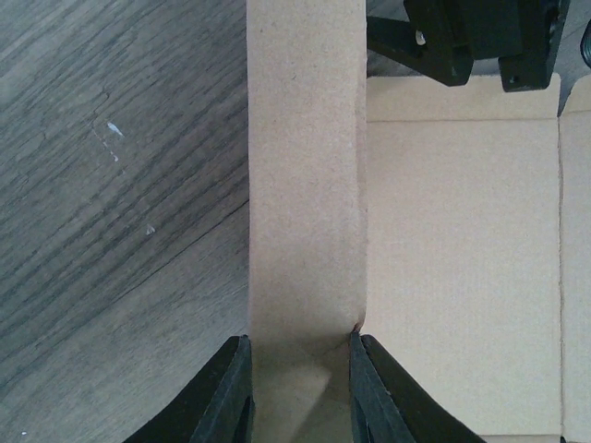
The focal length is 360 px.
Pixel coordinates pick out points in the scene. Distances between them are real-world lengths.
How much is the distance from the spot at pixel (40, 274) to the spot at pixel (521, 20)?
Approximately 10 inches

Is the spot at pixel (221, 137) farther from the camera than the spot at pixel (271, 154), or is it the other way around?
The spot at pixel (221, 137)

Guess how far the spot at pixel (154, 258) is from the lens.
Approximately 8 inches

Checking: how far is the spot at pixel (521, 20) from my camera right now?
Approximately 4 inches

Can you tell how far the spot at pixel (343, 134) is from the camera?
Approximately 3 inches

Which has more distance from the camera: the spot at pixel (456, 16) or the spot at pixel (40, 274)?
The spot at pixel (40, 274)

